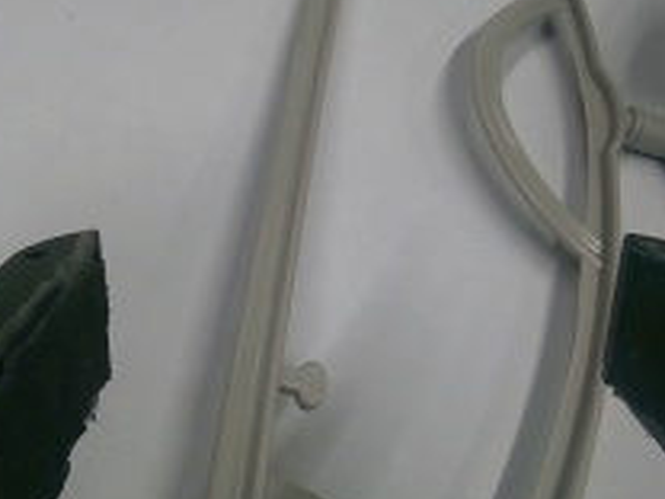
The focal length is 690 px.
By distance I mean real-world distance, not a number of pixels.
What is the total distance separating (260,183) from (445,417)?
7.8 cm

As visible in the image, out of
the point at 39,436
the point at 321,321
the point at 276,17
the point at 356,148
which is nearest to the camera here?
the point at 39,436

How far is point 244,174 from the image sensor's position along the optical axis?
0.623 ft

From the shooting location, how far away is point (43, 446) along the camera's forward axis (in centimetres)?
7.6

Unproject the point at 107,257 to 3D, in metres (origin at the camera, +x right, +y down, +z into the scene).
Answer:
(-0.055, 0.002, 0.166)

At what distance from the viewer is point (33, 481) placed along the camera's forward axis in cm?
7.4

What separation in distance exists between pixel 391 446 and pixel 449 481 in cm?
1.4

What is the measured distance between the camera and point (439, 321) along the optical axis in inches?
7.00

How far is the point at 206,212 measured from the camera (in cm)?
18.0

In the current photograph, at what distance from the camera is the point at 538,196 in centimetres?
20.9

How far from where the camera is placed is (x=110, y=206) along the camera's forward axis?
0.174 m

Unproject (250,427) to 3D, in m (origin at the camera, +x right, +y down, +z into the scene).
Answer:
(-0.017, 0.038, 0.147)

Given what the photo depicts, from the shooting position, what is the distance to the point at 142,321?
15.9 centimetres

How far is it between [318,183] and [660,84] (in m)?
0.146

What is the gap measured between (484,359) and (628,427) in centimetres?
3.8

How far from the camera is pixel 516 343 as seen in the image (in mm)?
179

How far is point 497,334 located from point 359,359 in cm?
3.8

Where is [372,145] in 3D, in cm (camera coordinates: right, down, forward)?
(1.2, -3.1, 20.7)

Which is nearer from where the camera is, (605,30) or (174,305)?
(174,305)

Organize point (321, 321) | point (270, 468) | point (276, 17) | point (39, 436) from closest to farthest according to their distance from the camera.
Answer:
point (39, 436) → point (270, 468) → point (321, 321) → point (276, 17)

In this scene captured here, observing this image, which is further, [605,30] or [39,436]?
[605,30]

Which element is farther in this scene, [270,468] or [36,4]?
[36,4]

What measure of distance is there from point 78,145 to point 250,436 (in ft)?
0.303
